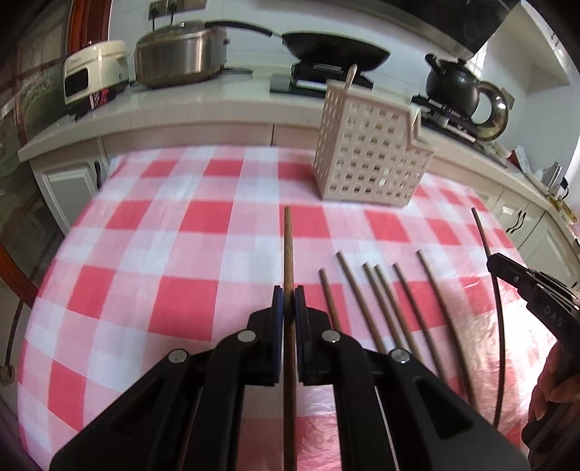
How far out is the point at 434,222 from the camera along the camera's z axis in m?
0.30

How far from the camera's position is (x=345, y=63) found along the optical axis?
424mm

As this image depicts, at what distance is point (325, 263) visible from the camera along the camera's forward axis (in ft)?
0.71

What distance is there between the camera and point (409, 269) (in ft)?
0.74

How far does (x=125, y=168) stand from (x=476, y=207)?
0.73 m

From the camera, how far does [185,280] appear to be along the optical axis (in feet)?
0.60

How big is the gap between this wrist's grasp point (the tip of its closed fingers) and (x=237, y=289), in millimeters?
71

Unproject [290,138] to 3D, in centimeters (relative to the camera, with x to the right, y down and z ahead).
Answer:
(0.3, -17.9, 37.6)

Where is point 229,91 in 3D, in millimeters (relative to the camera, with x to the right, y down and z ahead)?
(-118, -291, 362)

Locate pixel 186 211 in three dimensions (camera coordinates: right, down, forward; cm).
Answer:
(-12.2, -3.2, 24.5)

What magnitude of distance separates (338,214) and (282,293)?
17.9 centimetres

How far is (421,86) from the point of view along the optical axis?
724 millimetres

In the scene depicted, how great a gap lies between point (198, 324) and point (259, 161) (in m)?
0.27

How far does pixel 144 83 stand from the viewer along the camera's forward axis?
398 mm

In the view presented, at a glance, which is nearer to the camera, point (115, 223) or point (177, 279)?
point (177, 279)

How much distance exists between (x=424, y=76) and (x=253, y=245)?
1101 mm

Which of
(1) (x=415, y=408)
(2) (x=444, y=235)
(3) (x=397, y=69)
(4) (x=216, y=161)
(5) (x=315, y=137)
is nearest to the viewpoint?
(1) (x=415, y=408)

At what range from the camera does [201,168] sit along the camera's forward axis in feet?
1.04

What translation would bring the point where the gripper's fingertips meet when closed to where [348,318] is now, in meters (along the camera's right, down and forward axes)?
(0.051, 0.033, 0.048)

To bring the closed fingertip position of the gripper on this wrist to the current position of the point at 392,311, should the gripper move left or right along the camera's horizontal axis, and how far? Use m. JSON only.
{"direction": "right", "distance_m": 0.097}

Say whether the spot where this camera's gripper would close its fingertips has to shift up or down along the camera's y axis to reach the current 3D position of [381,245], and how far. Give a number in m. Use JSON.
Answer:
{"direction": "up", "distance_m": 0.027}

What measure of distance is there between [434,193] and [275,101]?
0.34m

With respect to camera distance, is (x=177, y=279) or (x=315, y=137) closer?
(x=177, y=279)

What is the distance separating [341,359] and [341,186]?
24.0 cm

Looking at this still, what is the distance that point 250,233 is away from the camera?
0.23m

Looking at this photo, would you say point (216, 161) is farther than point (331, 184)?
Yes

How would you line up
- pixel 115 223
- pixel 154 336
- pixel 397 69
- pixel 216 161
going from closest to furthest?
pixel 154 336
pixel 115 223
pixel 216 161
pixel 397 69
